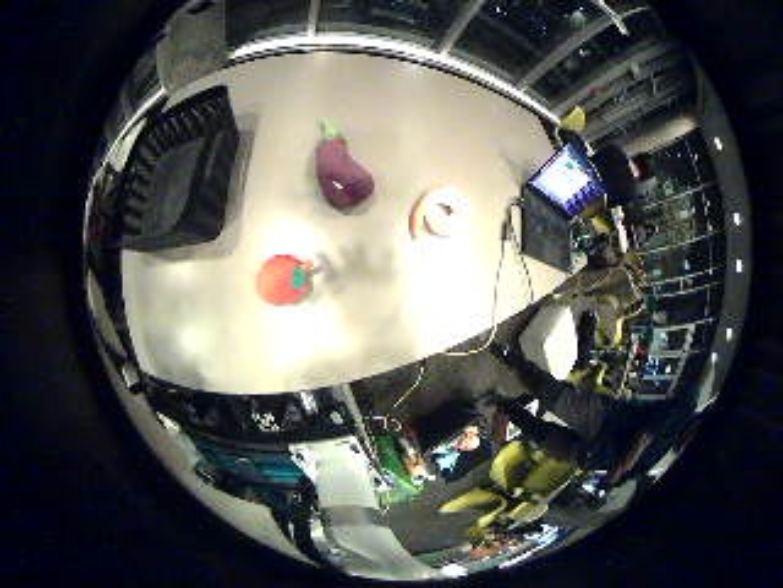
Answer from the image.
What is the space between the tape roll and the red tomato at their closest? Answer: ~206 mm
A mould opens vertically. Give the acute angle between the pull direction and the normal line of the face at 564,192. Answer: ~69°
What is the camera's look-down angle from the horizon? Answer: ~75°
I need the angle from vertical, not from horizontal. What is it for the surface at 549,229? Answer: ~89°
